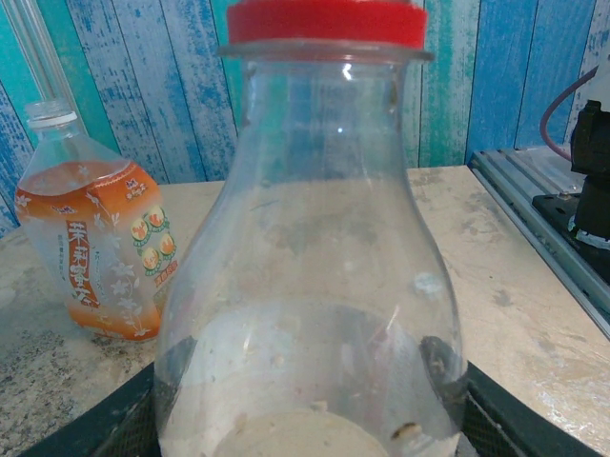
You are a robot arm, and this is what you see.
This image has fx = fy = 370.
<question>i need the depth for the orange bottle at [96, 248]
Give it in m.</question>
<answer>roughly 0.277 metres</answer>
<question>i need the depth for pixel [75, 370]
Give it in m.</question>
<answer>roughly 0.305 metres</answer>
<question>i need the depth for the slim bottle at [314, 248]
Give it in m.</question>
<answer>roughly 0.069 metres</answer>
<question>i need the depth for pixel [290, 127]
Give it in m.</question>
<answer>roughly 0.070 metres</answer>
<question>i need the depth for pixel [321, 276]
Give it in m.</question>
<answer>roughly 0.068 metres</answer>
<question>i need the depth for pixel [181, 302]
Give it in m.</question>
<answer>roughly 0.074 metres</answer>
